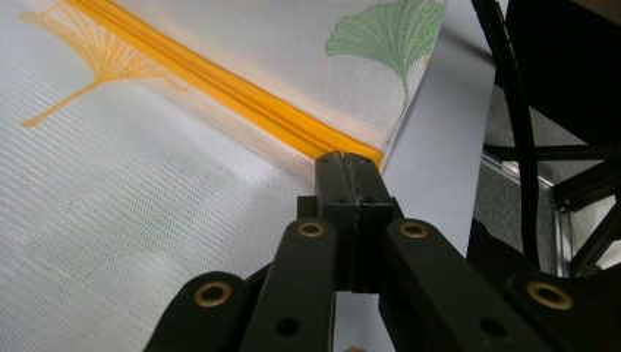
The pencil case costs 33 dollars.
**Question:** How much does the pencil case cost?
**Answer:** The pencil case costs 33 dollars.

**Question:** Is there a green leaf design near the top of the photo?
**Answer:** Yes, there is a green leaf design near the top.

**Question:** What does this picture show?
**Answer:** A black gripper is at the edge of a white mesh pouch with an orange zipper and leaf prints, lying on a pale surface.

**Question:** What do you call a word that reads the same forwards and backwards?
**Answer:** It is called a palindrome.

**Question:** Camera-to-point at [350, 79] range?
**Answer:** 13.8 centimeters

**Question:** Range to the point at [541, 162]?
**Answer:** 107.7 centimeters

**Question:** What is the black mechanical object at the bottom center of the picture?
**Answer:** A robotic gripper

